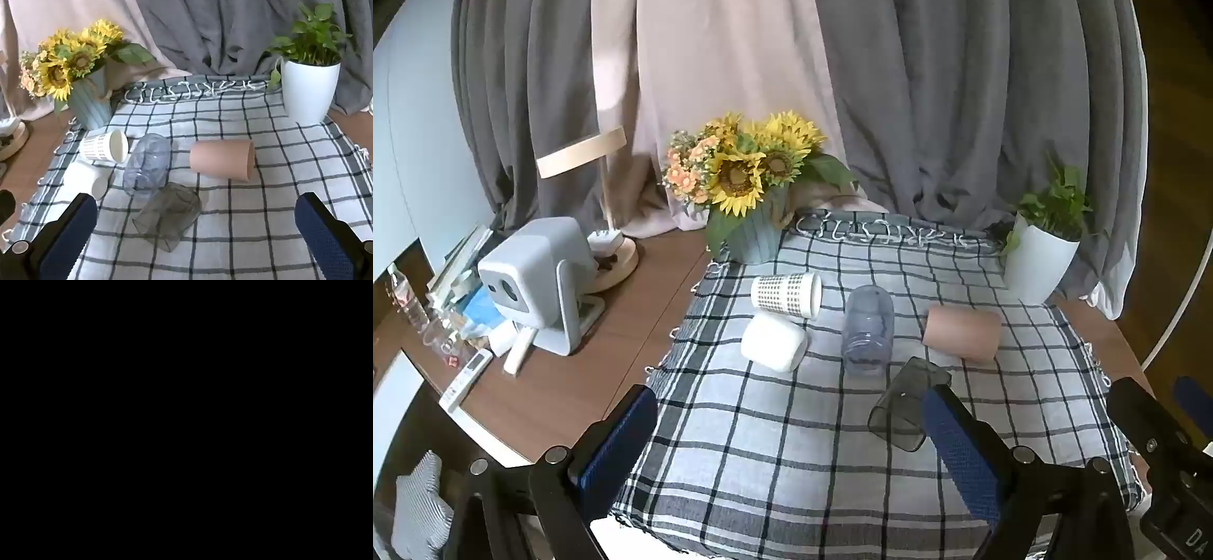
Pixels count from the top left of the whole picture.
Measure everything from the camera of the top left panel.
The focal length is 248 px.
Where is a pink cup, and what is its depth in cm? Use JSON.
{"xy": [223, 160], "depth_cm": 40.9}
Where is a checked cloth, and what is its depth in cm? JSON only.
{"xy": [232, 250], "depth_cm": 32.3}
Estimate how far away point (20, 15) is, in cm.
53.2
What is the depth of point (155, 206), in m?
0.402
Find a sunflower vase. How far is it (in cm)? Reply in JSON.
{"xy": [91, 100], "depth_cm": 57.9}
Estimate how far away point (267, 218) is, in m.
0.358
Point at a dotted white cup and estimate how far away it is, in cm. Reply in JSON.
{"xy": [105, 146], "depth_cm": 47.4}
